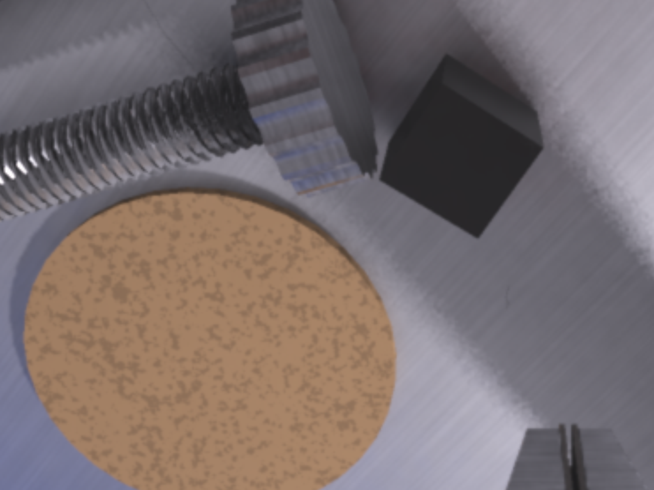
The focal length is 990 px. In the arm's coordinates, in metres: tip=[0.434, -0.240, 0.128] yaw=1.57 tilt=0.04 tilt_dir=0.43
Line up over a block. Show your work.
Block: at (462, 147)
Spot straight below the gripper: (528, 158)
Gap right in the picture: about -0.016 m
Gap up in the picture: about 0.013 m
Picture right, in the arm's axes = (cos(yaw), sin(yaw)) = (cos(1.57), sin(1.57)) = (0.001, 1.000)
Picture up, in the arm's axes = (-sin(yaw), cos(yaw)) = (-1.000, 0.001)
Move = gap right * picture right + gap up * picture up = -0.016 * (0.001, 1.000) + 0.013 * (-1.000, 0.001) = (-0.013, -0.016) m
New position = tip + move = (0.434, -0.240) + (-0.013, -0.016) = (0.421, -0.256) m
Distance to move = sqrt((-0.013)^2 + (-0.016)^2) = 0.021 m
Lined up already (within 0.02 m)? 0.021 >= 0.02, so no
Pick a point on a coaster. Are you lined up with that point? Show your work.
Coaster: at (210, 349)
Spot straight below the gripper: (528, 158)
Gap right in the picture: about -0.088 m
Gap up in the picture: about -0.053 m
Picture right, in the arm's axes = (cos(yaw), sin(yaw)) = (cos(1.57), sin(1.57)) = (0.001, 1.000)
Picture up, in the arm's axes = (-sin(yaw), cos(yaw)) = (-1.000, 0.001)
Move = gap right * picture right + gap up * picture up = -0.088 * (0.001, 1.000) + (-0.053) * (-1.000, 0.001) = (0.053, -0.088) m
New position = tip + move = (0.434, -0.240) + (0.053, -0.088) = (0.487, -0.328) m
Distance to move = sqrt(0.053^2 + (-0.088)^2) = 0.103 m
Lined up (within 0.02 m)? 0.103 >= 0.02, so no
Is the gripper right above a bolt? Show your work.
Bolt: at (207, 115)
Spot straight below the gripper: (528, 158)
Gap right in the picture: about -0.072 m
Gap up in the picture: about 0.023 m
Picture right, in the arm's axes = (cos(yaw), sin(yaw)) = (cos(1.57), sin(1.57)) = (0.001, 1.000)
Picture up, in the arm's axes = (-sin(yaw), cos(yaw)) = (-1.000, 0.001)
Move = gap right * picture right + gap up * picture up = -0.072 * (0.001, 1.000) + 0.023 * (-1.000, 0.001) = (-0.023, -0.072) m
New position = tip + move = (0.434, -0.240) + (-0.023, -0.072) = (0.411, -0.312) m
Distance to move = sqrt((-0.023)^2 + (-0.072)^2) = 0.076 m
Lined up (within 0.02 m)? 0.076 >= 0.02, so no
